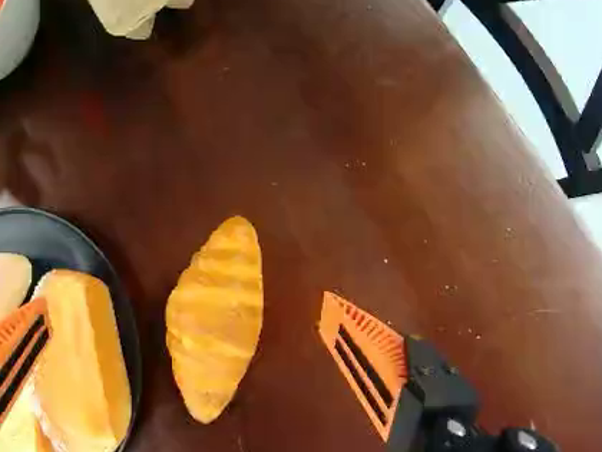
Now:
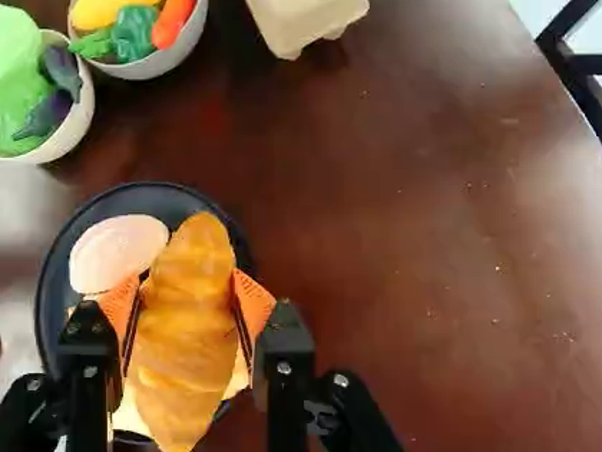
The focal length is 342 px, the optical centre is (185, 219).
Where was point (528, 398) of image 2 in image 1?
hidden
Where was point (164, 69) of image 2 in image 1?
[2, 71]
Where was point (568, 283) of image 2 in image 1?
[466, 267]
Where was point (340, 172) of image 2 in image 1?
[209, 168]
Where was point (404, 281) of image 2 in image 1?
[288, 289]
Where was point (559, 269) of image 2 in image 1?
[455, 251]
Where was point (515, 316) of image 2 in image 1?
[410, 314]
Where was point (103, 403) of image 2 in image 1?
on the gripper
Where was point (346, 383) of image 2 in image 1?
on the gripper
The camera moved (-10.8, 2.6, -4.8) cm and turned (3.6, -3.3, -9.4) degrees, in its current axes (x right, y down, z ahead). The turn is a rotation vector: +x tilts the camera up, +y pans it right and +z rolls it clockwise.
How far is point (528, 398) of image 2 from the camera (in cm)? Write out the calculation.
Same point in image 1: hidden, so can't triangulate
Estimated depth ≈ 24.7 cm
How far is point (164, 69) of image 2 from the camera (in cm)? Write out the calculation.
Same point in image 1: (2, 71)
Lens distortion: small
With the camera's turn undone = (2, 71) rotated by (-3.6, 3.3, 9.4) degrees = (54, 75)
Parallax in x = 54 − 164 = -110 px
Pixels from centre = 54 − 185 = -131 px
Depth = (focal length × move right − pixels from centre × move ahead) / parallax = (342 × (-10.8) − (-131) × (-4.8)) / (-110) = (-3693.6 − 628.8) / (-110) = -4322.4 / (-110) = 39.3 cm
